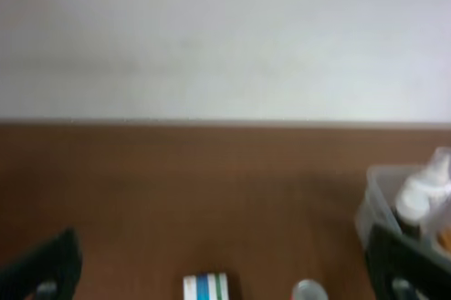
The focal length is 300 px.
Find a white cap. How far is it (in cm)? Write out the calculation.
Location: (413, 204)
Opposite edges: (400, 217), (423, 193)
Size in pixels = √((423 − 400)² + (217 − 193)²) = 33 px
Actual size ≈ 3.9 cm
Distance = focal length × actual size / size in pixels = 300 × 3.9 / 33 = 35.5 cm
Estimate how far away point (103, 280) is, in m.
0.375
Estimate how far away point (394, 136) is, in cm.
60.7
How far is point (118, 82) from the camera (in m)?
0.575
